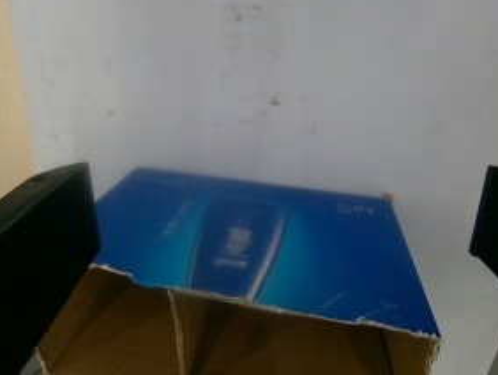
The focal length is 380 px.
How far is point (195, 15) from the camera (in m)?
0.32
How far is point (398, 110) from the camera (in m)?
0.32
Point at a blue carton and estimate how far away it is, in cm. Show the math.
Pixel: (274, 252)
Opposite edges: (110, 270), (414, 270)
Size in pixels = 414 - 110 = 304 px
Actual size ≈ 19.6 cm
Depth = focal length × actual size / size in pixels = 380 × 19.6 / 304 = 24.5 cm
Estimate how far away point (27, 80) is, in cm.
36.0
